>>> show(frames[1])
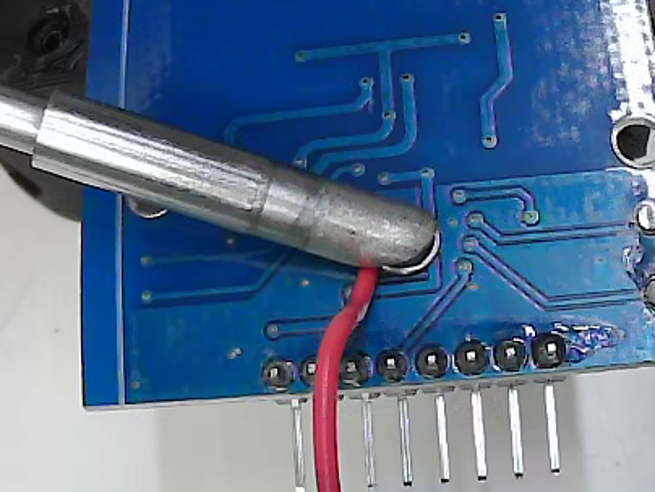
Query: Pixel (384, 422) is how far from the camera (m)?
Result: 0.226 m
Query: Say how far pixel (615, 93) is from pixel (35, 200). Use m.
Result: 0.151 m
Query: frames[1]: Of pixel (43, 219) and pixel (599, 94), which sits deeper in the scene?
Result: Pixel (43, 219)
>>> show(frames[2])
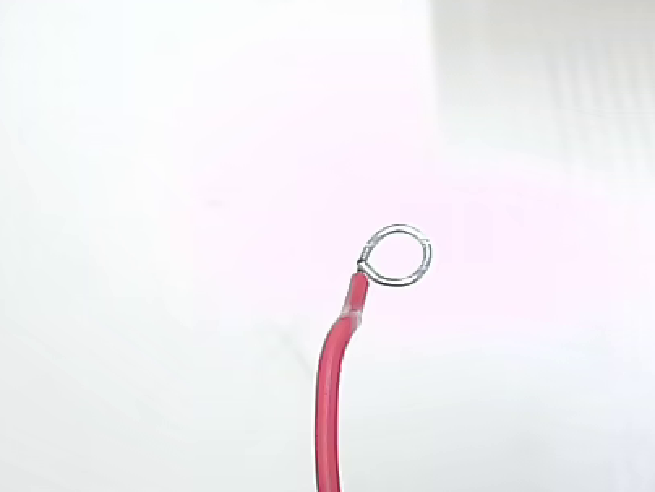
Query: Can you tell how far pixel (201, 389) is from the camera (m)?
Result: 0.259 m
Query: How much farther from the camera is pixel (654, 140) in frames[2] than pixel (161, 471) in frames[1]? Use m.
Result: 0.043 m
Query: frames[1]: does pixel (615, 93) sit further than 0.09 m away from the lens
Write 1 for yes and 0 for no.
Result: 1
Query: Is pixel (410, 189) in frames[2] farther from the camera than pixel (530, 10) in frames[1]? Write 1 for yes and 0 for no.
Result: 1
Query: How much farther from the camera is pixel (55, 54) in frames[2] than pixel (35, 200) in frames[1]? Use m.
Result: 0.062 m
